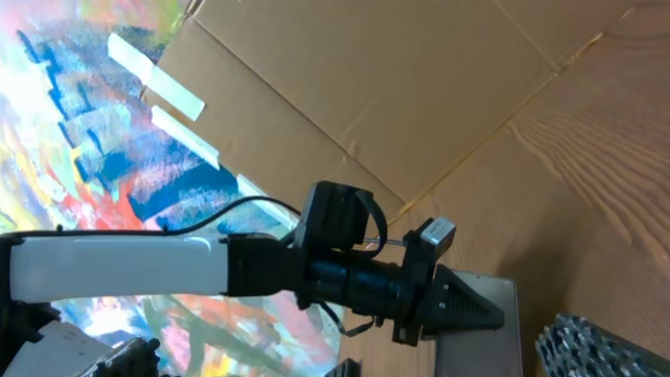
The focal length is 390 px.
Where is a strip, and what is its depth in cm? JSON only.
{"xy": [128, 56], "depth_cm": 80.8}
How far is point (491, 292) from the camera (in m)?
0.399
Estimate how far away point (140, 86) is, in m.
0.835
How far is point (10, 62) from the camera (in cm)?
84.8
